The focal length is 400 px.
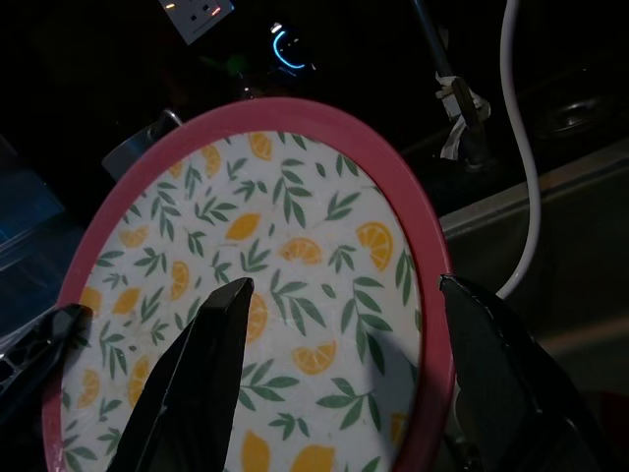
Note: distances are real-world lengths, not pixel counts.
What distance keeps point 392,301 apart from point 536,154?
14.84 inches

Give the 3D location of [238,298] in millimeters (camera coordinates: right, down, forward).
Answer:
(-20, 18, 100)

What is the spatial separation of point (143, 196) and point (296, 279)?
0.367ft

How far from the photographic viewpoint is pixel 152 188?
21.7 cm

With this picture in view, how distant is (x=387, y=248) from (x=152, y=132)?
1.241 ft

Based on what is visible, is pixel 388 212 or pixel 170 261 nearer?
pixel 388 212

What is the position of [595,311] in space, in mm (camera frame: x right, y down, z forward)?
(308, 91, 428)

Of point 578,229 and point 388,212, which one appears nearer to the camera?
point 388,212

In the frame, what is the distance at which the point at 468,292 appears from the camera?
95 mm

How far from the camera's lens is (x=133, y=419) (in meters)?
0.066

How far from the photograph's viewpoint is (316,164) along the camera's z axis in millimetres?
168

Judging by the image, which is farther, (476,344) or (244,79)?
(244,79)

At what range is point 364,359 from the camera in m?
0.135

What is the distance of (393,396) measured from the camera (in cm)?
12.4

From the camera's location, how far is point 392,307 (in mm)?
133

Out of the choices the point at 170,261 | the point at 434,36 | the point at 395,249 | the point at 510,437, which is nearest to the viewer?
the point at 510,437

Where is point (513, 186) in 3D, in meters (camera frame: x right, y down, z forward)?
(0.213, -0.046, 0.420)

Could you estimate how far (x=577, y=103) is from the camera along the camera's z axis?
0.438 meters

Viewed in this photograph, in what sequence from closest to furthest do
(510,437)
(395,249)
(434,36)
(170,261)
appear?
(510,437) → (395,249) → (170,261) → (434,36)

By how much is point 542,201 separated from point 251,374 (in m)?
0.370

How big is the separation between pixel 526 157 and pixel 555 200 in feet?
0.178

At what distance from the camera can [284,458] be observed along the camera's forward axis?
5.40 inches

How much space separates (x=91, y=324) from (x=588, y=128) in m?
0.481
